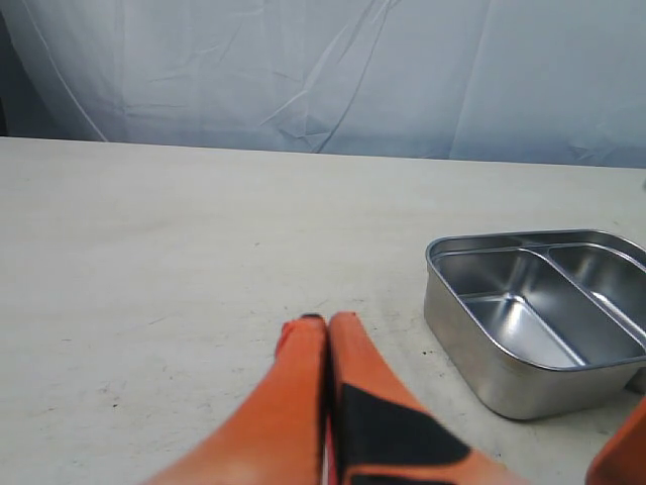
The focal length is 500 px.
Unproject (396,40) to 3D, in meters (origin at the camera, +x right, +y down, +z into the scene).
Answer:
(0.105, -0.251, 0.703)

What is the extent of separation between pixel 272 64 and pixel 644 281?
0.512 meters

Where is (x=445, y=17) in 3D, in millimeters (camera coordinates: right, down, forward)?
(172, -280, 696)

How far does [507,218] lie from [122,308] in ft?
1.458

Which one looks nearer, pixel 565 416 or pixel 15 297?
pixel 565 416

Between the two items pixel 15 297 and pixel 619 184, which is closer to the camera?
pixel 15 297

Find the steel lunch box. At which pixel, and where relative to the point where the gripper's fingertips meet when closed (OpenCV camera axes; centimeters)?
(505, 375), offset (11.5, 6.7, 19.9)

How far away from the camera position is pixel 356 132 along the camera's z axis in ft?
2.512

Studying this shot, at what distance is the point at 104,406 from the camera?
1.023 ft

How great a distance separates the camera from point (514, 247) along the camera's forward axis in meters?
0.445

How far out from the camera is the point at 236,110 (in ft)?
2.363

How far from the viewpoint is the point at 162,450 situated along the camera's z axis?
0.955 feet

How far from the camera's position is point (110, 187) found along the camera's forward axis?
0.553m

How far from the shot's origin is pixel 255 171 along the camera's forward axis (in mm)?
639

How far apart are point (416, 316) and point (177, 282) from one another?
0.206 m

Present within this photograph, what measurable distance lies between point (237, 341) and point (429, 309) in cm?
15.4

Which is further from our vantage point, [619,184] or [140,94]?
[619,184]

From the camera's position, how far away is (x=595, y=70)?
29.95 inches
